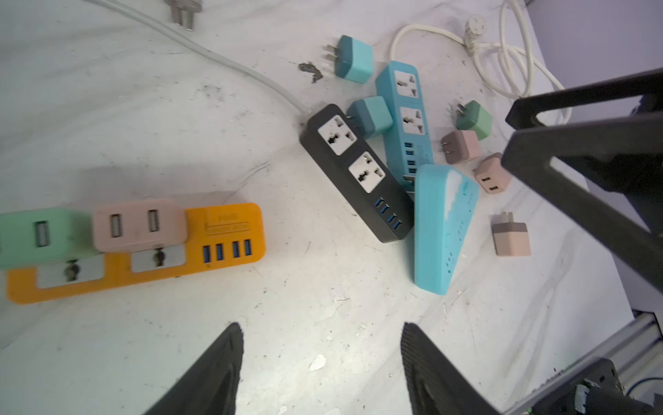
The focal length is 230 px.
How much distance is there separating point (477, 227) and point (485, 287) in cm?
7.8

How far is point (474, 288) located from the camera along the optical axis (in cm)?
31.7

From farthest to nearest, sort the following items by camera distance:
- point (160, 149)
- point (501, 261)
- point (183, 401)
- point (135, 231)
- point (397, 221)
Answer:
point (501, 261), point (397, 221), point (160, 149), point (135, 231), point (183, 401)

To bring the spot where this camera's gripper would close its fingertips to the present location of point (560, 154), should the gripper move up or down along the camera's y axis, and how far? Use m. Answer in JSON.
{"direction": "up", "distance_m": 0.069}

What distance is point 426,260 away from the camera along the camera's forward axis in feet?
0.833

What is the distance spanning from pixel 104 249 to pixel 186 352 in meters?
0.111

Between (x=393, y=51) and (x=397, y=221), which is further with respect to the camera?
(x=393, y=51)

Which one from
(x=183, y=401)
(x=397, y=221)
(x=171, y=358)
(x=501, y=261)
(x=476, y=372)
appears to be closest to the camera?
(x=183, y=401)

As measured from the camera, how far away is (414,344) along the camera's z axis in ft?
0.277

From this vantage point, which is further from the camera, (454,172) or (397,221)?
(397,221)

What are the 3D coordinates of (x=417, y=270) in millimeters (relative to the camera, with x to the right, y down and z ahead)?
(104, 71, 264)

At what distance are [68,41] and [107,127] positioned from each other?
0.082 meters

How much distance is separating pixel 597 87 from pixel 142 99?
340 mm

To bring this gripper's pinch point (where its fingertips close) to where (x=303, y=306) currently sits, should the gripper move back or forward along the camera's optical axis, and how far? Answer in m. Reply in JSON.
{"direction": "forward", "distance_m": 0.138}

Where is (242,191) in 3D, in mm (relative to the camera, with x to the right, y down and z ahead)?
(-85, -12, 235)

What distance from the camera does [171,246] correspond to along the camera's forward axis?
17.7cm

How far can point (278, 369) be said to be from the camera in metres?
0.213

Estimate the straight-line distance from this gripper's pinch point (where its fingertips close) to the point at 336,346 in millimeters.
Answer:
164

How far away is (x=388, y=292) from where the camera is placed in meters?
0.269

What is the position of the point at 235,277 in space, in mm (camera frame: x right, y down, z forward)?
(-84, 64, 216)

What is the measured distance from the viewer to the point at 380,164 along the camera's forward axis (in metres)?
0.264

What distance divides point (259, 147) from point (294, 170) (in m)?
0.043

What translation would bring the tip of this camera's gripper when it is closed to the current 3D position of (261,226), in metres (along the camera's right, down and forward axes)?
(-0.056, -0.033, 0.111)

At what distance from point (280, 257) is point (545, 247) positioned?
0.443 m

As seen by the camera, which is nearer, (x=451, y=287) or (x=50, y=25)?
(x=50, y=25)

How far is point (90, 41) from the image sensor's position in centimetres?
21.5

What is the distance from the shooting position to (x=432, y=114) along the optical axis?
1.178 feet
